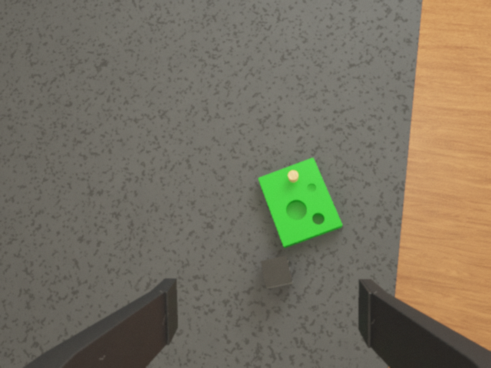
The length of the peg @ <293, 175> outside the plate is 0.012 m.
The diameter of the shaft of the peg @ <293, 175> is 0.014 m.
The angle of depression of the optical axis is 72°.
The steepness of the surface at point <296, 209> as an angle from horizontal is 0°.
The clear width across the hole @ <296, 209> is 0.028 m.
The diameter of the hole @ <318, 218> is 0.016 m.
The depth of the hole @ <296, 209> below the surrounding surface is 0.012 m.
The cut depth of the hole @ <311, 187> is 0.004 m.
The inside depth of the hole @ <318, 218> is 0.015 m.
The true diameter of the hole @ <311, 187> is 0.012 m.
